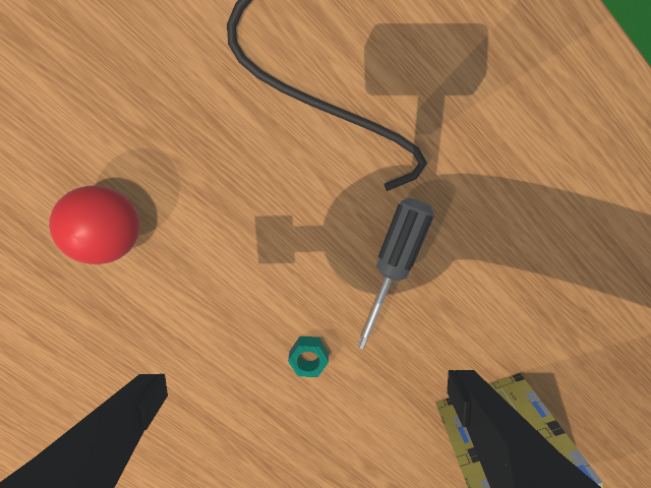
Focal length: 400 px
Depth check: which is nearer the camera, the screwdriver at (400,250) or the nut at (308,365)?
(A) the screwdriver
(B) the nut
A
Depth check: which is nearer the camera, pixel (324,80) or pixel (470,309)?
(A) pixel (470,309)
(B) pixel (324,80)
B
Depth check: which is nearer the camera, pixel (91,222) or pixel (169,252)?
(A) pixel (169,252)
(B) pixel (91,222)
B
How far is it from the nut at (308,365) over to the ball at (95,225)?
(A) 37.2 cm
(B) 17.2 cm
B
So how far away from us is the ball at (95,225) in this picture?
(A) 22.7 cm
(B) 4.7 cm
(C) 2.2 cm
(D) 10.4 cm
A
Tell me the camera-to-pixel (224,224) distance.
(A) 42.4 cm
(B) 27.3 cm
B
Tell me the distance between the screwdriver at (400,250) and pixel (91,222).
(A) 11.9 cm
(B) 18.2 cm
B
